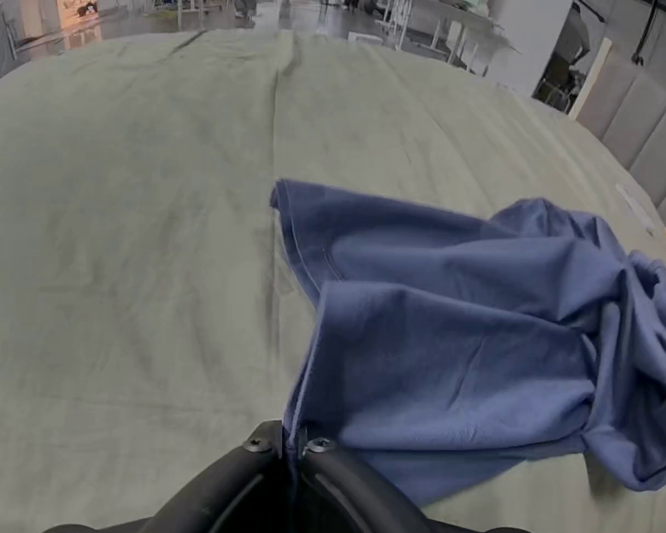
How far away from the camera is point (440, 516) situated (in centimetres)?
11.6

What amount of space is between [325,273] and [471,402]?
0.112m

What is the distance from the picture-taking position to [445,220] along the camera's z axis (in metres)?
0.217

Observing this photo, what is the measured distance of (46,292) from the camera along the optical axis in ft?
0.448

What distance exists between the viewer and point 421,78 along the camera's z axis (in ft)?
1.801

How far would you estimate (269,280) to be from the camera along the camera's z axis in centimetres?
17.8

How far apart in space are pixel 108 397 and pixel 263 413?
78 mm

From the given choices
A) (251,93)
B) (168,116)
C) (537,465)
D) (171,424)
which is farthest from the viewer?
(251,93)

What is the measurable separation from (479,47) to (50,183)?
13.440 feet

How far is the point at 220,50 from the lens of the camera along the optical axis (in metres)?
0.480

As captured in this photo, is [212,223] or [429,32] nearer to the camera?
[212,223]

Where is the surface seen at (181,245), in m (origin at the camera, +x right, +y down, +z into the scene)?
(-0.095, -0.015, 0.180)

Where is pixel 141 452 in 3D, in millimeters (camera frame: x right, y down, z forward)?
(-84, 84, 105)

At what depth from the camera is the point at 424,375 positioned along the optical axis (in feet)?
0.496

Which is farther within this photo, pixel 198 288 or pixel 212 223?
pixel 212 223

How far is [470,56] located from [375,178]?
13.294ft

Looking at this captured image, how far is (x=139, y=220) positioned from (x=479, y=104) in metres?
0.630

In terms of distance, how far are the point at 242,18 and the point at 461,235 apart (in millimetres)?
4657

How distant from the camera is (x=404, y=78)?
1.691 ft

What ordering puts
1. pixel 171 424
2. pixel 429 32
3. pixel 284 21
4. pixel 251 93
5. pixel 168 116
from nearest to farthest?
1. pixel 171 424
2. pixel 168 116
3. pixel 251 93
4. pixel 284 21
5. pixel 429 32

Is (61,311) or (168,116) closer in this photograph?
(61,311)

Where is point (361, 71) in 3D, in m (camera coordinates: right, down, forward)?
(0.060, -0.349, 0.492)

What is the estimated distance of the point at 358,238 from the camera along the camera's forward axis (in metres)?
0.200
